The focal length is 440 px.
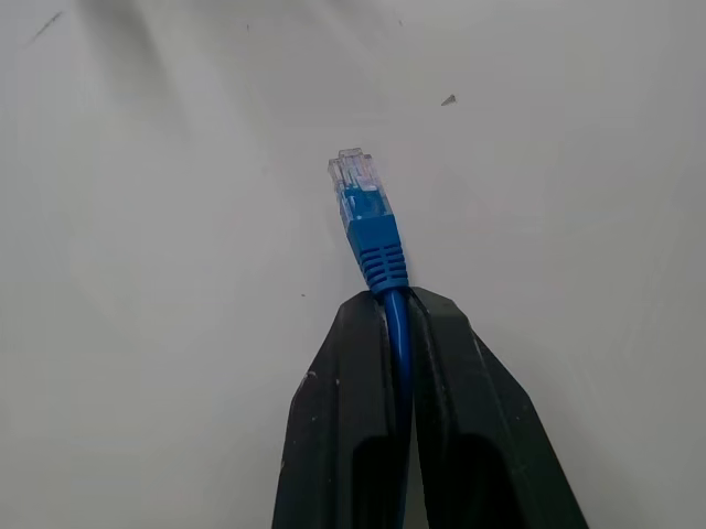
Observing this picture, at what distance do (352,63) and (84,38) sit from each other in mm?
103

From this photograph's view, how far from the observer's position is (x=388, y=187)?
0.126 metres

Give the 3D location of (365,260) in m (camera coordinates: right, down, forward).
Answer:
(0.004, -0.001, 0.097)

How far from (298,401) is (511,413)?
0.032 m

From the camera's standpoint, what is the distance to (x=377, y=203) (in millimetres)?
104

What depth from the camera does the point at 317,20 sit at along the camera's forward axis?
0.543 feet

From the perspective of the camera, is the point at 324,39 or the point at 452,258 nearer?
the point at 452,258

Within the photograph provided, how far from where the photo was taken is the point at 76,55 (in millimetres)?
158

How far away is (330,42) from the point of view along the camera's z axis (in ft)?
0.524

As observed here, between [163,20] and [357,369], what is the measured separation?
16.5cm

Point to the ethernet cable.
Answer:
(381, 259)

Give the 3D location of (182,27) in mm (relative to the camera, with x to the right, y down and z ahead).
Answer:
(-63, -91, 165)

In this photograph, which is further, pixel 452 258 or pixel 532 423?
pixel 452 258

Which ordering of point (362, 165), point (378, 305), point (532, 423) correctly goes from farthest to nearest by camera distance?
point (362, 165)
point (378, 305)
point (532, 423)

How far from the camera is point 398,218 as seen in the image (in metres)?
0.122

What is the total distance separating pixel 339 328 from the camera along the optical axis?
78 millimetres

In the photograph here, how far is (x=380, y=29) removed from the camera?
16.3 cm

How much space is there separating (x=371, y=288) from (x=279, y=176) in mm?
53
